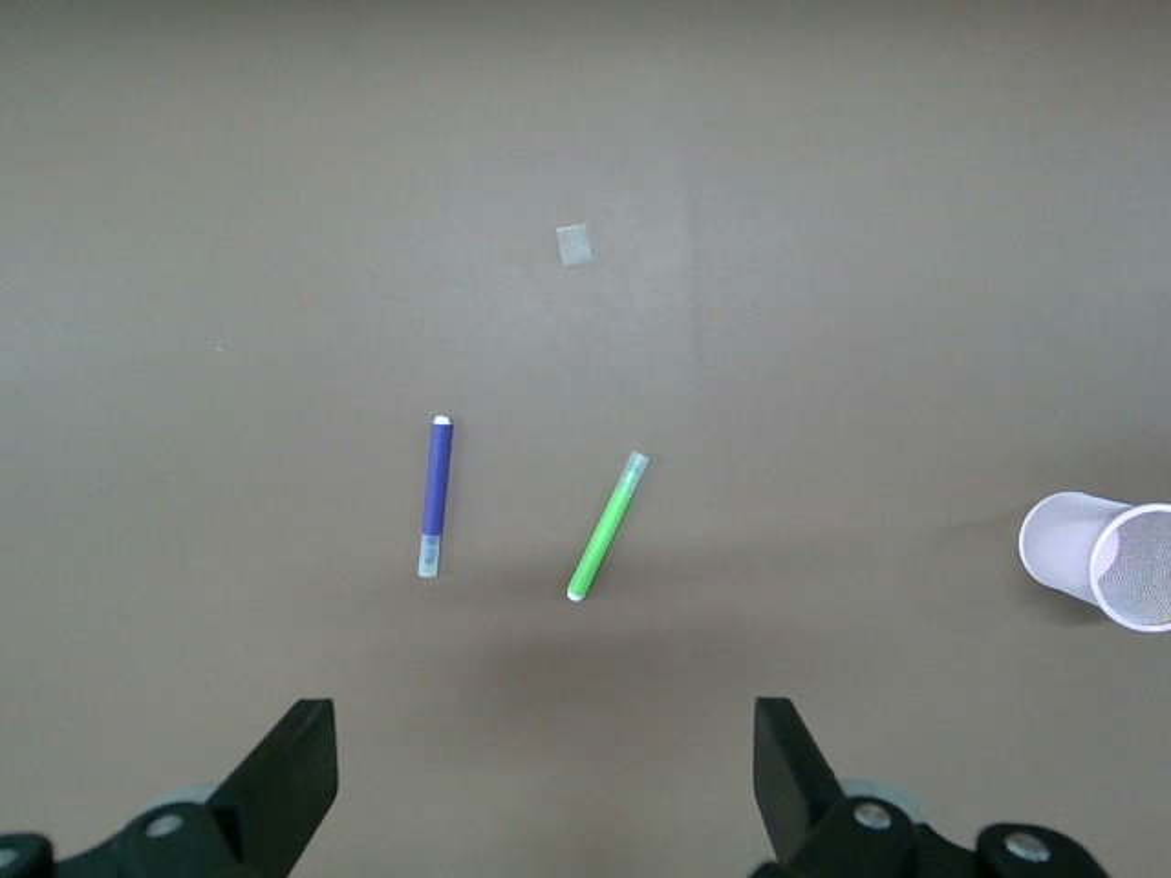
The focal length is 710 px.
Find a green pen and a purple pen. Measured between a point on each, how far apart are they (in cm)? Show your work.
Green pen: at (608, 529), depth ≈ 57.5 cm
Purple pen: at (436, 498), depth ≈ 57.7 cm
Offset across the image ≈ 14.2 cm
Depth offset = 57.7 − 57.5 = 0.2 cm
Total distance = √(offset across the image² + depth offset²) = √(14.2² + 0.2²) = 14.2 cm
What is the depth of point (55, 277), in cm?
57.8
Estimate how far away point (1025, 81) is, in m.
0.551
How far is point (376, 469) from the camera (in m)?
0.584
